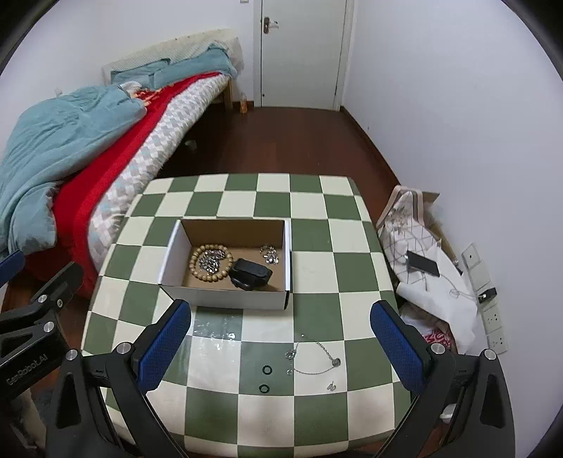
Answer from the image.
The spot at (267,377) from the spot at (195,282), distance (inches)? 7.6
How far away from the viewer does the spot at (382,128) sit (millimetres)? 1274
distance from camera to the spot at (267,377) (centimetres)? 25.8
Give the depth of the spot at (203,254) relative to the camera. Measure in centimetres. 37.2
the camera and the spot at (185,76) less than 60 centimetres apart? no
